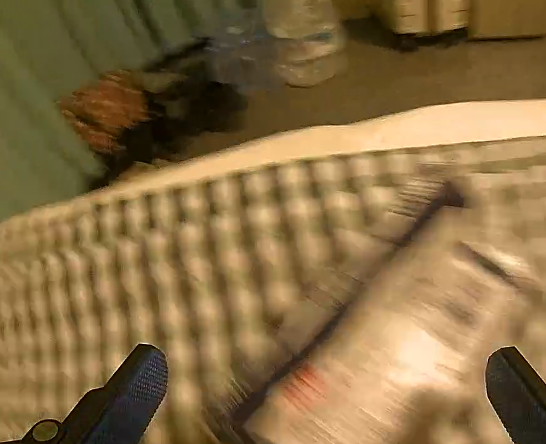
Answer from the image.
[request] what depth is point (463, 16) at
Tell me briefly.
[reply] The range from the camera to point (463, 16) is 115.5 centimeters.
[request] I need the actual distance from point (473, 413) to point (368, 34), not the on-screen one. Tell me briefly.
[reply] The 3D distance between point (473, 413) and point (368, 34) comes to 154.4 centimeters.
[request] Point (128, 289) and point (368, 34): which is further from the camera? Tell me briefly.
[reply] Looking at point (128, 289) and point (368, 34), the one further back is point (368, 34).
